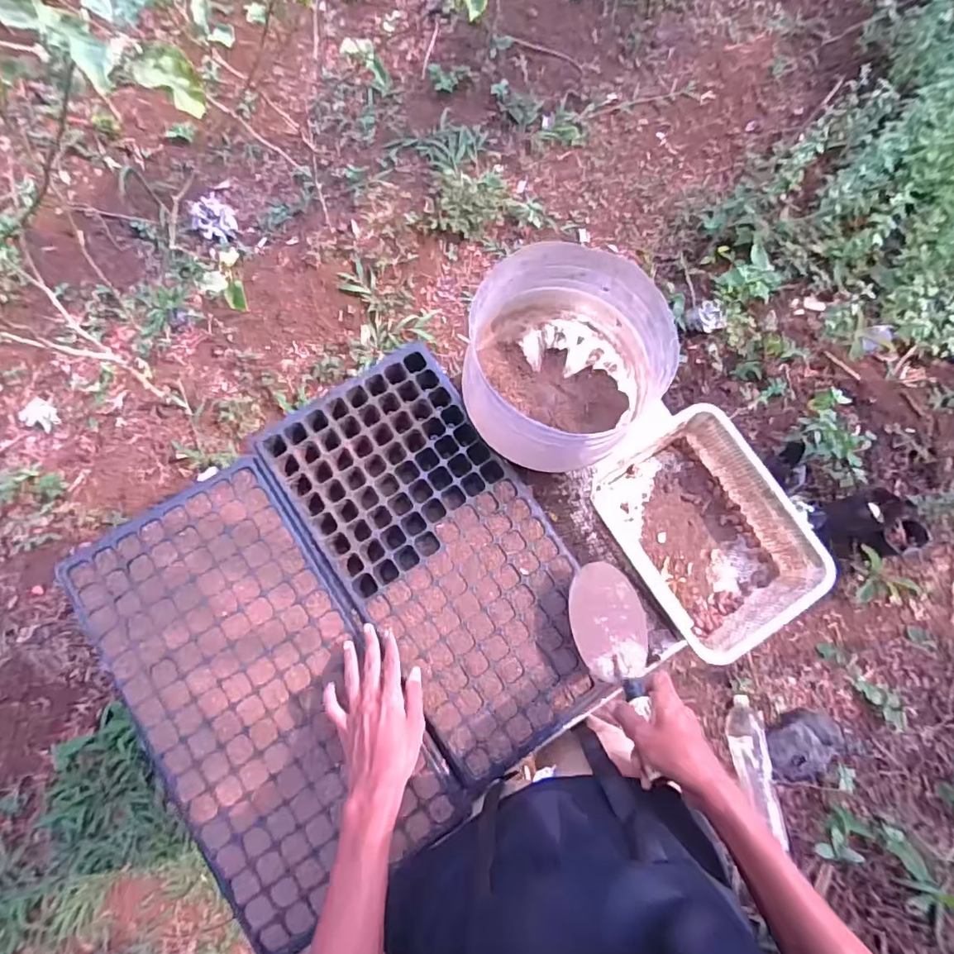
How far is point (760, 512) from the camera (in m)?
0.670
